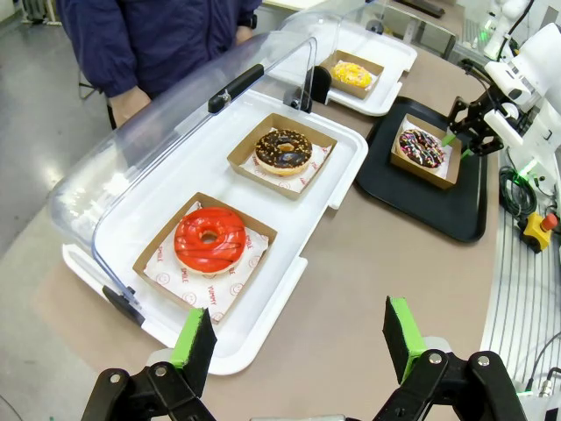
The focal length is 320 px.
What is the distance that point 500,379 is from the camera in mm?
74

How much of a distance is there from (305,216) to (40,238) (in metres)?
1.58

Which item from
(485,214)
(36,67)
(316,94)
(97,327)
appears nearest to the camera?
(97,327)

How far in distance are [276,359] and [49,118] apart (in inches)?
95.53

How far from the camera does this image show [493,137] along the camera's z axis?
1.627 feet

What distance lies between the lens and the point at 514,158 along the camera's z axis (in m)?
0.79

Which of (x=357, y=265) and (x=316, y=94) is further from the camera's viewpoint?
(x=316, y=94)

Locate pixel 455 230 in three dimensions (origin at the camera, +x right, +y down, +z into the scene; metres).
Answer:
(0.300, 0.026, 0.489)

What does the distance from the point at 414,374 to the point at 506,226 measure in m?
0.81

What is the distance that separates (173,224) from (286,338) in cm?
21.1

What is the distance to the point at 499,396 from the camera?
6.7cm

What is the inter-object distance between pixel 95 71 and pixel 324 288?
54.1cm

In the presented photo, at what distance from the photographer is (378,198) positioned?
0.50 m

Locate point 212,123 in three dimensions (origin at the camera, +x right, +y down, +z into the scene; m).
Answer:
(-0.123, -0.168, 0.555)

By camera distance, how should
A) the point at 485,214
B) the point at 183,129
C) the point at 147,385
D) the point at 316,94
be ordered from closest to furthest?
the point at 147,385 → the point at 183,129 → the point at 485,214 → the point at 316,94

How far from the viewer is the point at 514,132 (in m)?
0.40

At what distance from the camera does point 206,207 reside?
43.6 centimetres

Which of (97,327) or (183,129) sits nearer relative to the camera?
(183,129)

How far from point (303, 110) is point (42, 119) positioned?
2274mm

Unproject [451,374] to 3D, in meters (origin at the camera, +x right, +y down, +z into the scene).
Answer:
(0.058, 0.054, 0.087)

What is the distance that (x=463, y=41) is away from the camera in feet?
4.48

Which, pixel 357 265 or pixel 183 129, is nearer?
pixel 183 129

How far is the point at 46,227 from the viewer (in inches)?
54.33
